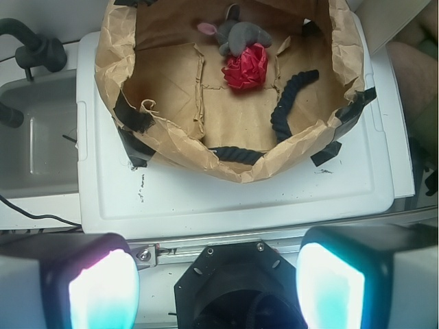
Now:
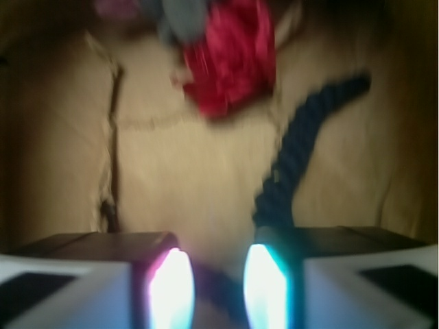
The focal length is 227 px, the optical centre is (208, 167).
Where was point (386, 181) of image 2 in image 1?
[325, 116]
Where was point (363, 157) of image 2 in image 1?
[315, 105]
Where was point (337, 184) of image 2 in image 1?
[304, 117]
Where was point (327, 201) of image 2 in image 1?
[299, 124]
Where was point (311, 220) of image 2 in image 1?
[292, 132]
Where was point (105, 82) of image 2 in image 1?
[196, 66]
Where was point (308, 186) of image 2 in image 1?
[290, 117]
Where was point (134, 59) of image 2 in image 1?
[211, 56]
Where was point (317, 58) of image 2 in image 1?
[295, 61]
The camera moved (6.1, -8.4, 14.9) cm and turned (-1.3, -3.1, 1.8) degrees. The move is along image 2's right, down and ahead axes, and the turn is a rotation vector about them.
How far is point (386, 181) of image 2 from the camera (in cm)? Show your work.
In image 1: (325, 116)
Lens distortion: too large to triangulate
Depth by eye ~ 12.1 cm
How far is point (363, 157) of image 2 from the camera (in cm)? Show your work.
In image 1: (315, 105)
Lens distortion: too large to triangulate
Depth by eye ~ 12.6 cm
